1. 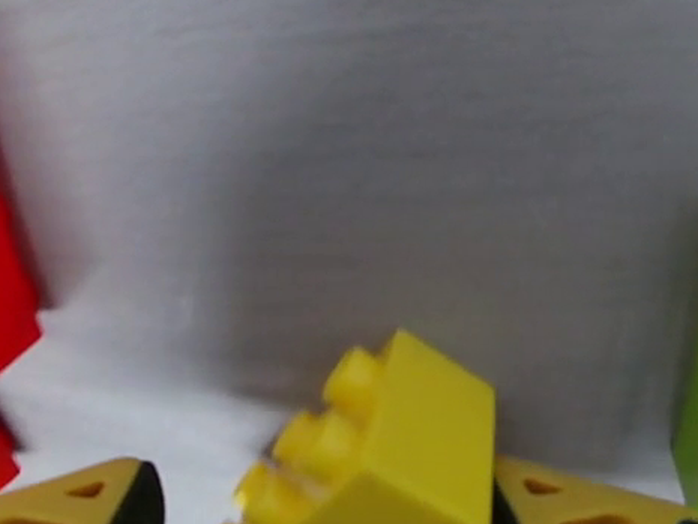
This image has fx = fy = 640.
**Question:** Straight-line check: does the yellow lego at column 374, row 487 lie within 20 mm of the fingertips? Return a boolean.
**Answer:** False

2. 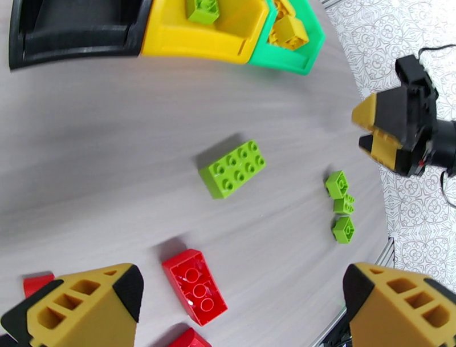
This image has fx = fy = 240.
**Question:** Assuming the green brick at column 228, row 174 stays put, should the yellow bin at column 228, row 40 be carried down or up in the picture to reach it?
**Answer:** Down

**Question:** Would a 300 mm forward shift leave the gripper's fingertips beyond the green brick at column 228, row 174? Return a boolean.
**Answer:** True

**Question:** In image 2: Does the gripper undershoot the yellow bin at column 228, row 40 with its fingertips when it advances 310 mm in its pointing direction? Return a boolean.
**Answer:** False

